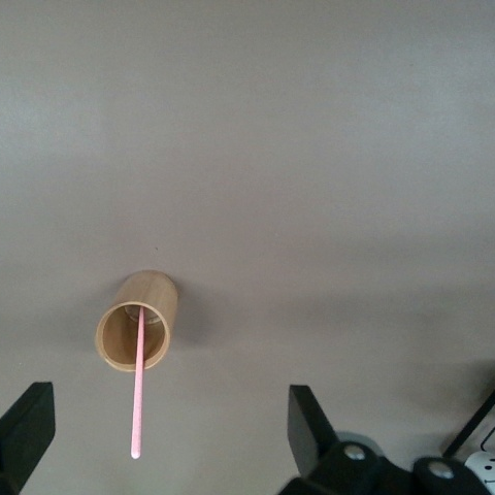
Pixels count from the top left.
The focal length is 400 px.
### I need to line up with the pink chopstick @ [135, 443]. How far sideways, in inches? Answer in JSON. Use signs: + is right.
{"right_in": -1.9}

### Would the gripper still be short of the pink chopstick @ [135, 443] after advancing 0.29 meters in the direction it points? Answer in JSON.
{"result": false}

